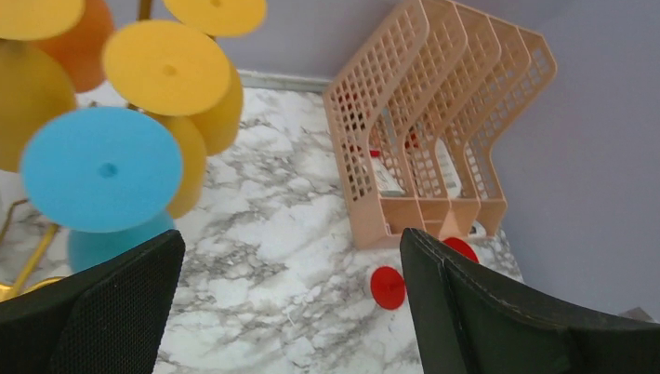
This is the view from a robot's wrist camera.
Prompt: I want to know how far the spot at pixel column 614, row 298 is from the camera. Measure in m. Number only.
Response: 0.797

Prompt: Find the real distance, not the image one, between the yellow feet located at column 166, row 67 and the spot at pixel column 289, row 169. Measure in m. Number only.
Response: 0.448

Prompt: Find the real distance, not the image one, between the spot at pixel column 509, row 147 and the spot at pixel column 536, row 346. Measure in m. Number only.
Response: 0.975

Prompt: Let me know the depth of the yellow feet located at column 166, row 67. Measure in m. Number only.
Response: 0.245

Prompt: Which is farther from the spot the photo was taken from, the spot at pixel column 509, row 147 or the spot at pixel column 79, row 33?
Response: spot at pixel column 509, row 147

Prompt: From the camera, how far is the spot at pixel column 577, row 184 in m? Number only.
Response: 0.838

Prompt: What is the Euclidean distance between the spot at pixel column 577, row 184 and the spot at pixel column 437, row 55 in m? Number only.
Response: 0.432

